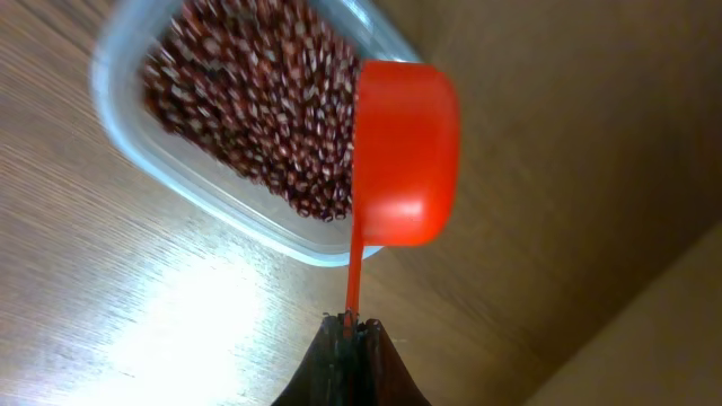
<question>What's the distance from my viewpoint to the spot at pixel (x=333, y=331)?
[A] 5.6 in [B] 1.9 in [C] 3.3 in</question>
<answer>[C] 3.3 in</answer>
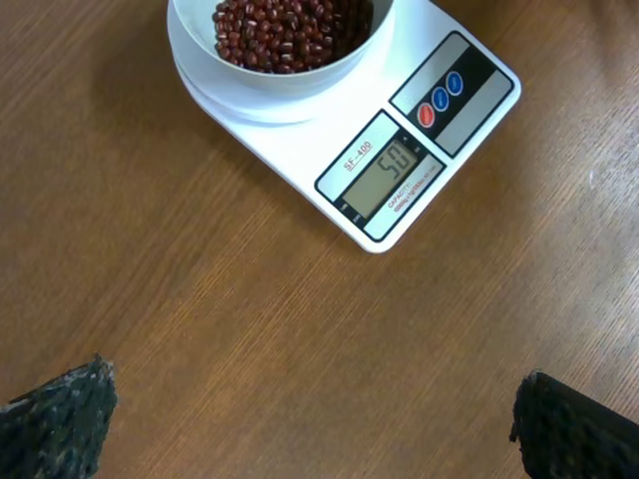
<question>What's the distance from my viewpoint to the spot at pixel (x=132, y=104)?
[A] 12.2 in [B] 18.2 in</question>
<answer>[A] 12.2 in</answer>
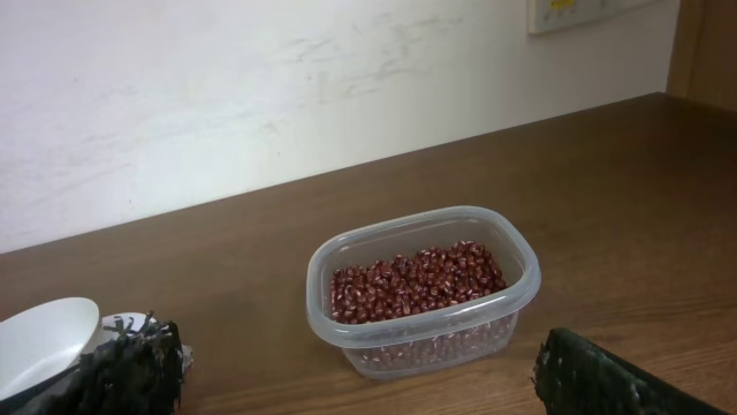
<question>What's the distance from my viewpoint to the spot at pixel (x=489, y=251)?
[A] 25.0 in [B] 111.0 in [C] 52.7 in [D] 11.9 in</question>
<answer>[D] 11.9 in</answer>
